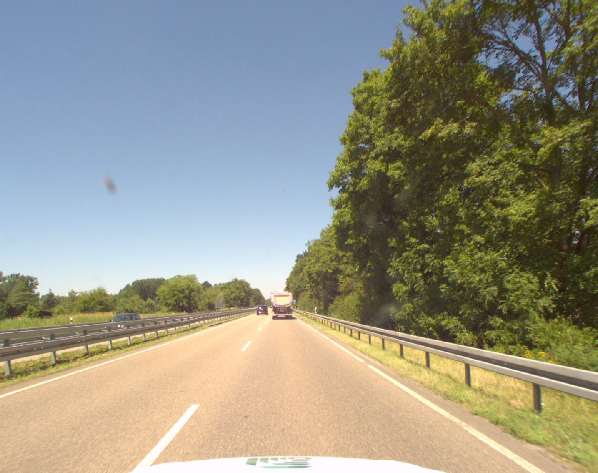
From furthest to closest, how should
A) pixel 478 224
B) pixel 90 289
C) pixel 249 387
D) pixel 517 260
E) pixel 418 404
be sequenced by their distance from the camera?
1. pixel 90 289
2. pixel 478 224
3. pixel 517 260
4. pixel 249 387
5. pixel 418 404

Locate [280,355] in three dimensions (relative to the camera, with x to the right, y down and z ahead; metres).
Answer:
(-0.61, 3.73, 12.47)

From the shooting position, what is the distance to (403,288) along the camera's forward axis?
18790mm

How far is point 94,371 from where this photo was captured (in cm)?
930

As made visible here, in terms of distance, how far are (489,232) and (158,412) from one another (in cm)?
1066

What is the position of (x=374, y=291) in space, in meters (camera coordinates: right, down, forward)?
(4.62, 3.45, 25.26)

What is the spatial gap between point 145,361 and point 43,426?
663cm

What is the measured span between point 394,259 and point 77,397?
17.1 meters

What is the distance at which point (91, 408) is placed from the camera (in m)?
5.76

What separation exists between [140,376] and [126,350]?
6.32 meters

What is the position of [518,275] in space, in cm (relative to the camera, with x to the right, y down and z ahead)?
(635, 117, 1214)

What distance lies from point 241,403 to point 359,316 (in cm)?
2688

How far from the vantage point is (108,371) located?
940 cm

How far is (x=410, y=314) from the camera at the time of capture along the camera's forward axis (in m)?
18.2

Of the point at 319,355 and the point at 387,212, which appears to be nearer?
the point at 319,355

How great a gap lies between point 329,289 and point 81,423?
4430 centimetres

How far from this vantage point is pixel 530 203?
1123 centimetres

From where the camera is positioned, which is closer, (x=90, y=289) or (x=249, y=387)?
(x=249, y=387)

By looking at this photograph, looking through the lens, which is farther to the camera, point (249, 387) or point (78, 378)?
point (78, 378)

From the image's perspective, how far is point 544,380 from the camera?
5057mm

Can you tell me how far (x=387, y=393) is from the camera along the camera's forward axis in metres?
6.76

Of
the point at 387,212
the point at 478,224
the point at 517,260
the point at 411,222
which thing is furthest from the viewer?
the point at 387,212

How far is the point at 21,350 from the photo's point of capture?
932cm
